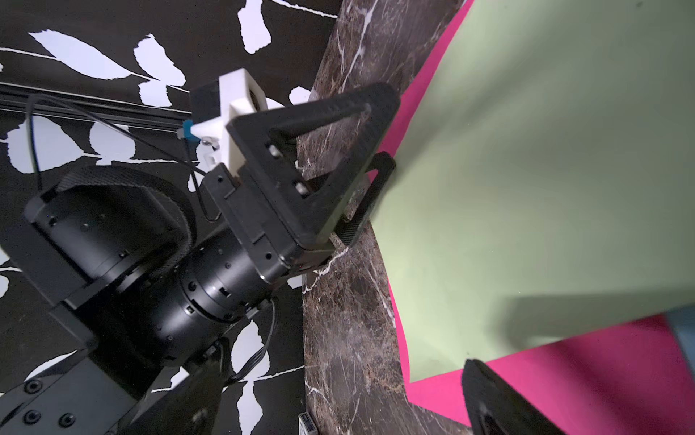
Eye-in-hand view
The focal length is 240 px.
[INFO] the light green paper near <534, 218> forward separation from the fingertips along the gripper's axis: 3 centimeters.
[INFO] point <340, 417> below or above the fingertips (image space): Below.
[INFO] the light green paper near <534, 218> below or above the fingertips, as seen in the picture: Above.
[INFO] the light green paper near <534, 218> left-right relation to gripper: Right.
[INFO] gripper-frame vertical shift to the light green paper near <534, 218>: Up by 4 centimeters.
